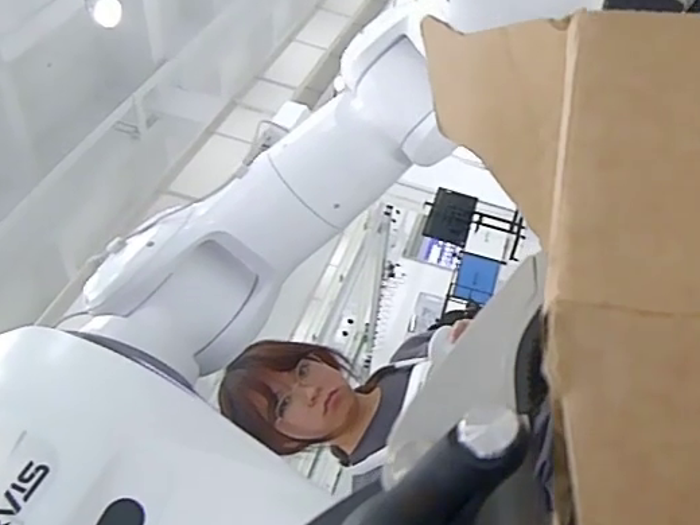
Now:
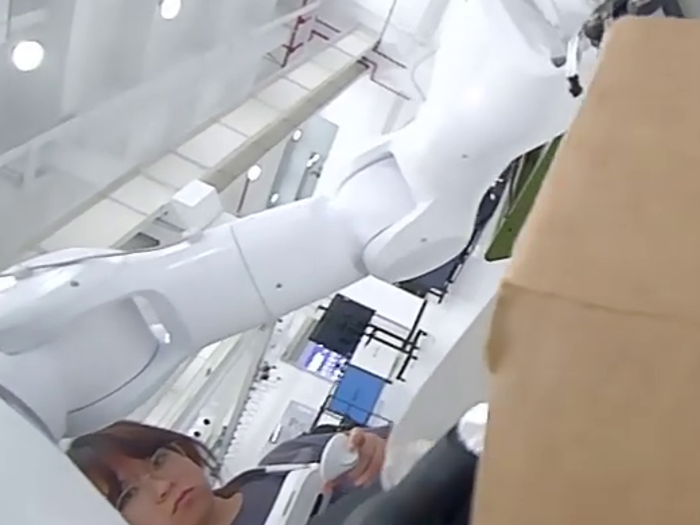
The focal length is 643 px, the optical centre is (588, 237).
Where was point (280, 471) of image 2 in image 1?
[407, 366]
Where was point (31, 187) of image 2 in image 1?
[147, 137]
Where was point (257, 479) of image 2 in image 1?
[390, 374]
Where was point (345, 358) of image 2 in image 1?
[459, 247]
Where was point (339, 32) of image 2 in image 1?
out of view
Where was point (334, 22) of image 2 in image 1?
out of view
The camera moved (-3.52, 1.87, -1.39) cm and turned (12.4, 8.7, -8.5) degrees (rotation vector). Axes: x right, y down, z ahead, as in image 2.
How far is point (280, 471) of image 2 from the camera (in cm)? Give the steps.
In image 1: (407, 366)
Lens distortion: too large to triangulate
Depth ≈ 99.3 cm
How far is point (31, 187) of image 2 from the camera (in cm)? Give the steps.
In image 1: (147, 137)
Lens distortion: too large to triangulate
Depth ≈ 486.4 cm
